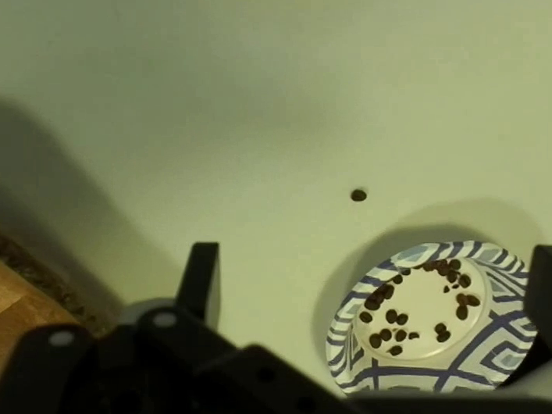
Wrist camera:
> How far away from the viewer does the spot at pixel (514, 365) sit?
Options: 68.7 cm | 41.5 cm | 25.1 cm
41.5 cm
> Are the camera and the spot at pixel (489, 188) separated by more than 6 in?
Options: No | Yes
Yes
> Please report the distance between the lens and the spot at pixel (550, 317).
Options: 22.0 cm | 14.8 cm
14.8 cm
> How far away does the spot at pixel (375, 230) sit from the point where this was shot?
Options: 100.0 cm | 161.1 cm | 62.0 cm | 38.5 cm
38.5 cm
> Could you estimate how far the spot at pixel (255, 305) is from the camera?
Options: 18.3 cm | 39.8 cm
39.8 cm
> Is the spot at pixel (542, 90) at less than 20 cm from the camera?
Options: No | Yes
No
